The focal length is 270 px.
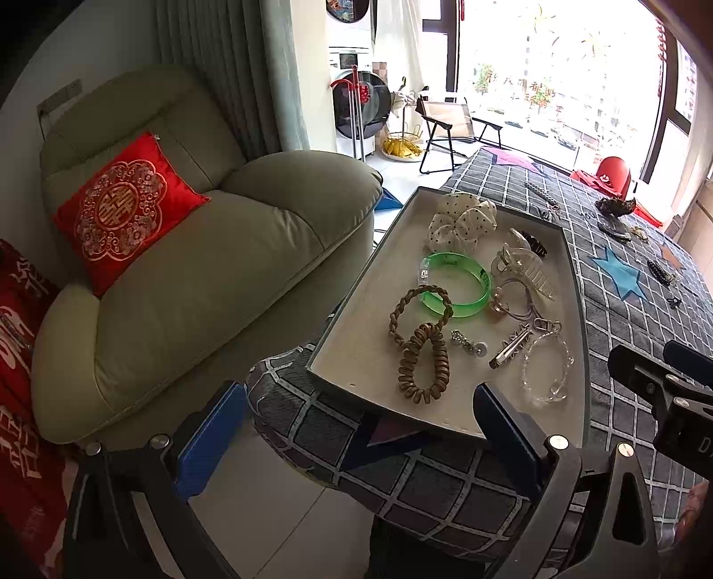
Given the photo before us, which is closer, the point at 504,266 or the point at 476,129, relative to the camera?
the point at 504,266

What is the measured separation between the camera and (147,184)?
527mm

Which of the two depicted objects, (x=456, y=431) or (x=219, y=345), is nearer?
(x=456, y=431)

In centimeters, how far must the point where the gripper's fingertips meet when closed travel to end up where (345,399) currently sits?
5.4

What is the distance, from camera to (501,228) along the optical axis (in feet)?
1.038

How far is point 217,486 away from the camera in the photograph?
0.565 meters

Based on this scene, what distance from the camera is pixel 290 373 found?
0.215m

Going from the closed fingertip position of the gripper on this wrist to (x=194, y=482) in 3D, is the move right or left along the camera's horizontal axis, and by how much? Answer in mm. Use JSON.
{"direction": "left", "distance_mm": 50}

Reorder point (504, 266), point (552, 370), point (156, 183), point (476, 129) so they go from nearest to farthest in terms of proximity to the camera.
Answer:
point (552, 370)
point (504, 266)
point (156, 183)
point (476, 129)

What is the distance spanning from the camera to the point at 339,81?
882mm

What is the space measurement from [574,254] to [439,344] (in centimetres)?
27.9

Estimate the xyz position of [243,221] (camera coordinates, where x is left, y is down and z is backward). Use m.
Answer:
(0.238, -0.172, -0.515)

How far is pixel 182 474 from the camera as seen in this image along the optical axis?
2.14 inches

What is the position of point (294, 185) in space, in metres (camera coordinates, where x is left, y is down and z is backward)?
(0.144, -0.267, -0.560)

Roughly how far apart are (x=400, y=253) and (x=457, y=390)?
0.159m

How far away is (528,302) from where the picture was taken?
0.795ft

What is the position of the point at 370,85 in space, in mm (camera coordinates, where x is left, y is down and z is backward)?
(-74, -1409, -1351)

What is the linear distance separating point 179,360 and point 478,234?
0.497 m

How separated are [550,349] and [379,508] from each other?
0.198 meters

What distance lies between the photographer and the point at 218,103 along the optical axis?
71.3 centimetres

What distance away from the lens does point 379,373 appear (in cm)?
20.7

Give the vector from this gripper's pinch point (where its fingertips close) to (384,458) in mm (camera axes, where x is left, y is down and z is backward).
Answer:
(-17, 70, -36)

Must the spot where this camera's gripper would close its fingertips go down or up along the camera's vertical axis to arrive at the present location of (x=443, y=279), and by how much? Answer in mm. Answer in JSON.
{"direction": "up", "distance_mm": 60}

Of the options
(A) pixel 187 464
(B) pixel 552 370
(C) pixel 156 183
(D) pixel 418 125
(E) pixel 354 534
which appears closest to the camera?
(A) pixel 187 464

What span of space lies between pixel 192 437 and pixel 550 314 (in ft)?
0.982

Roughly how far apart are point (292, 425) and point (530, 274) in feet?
0.878

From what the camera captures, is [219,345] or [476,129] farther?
[476,129]
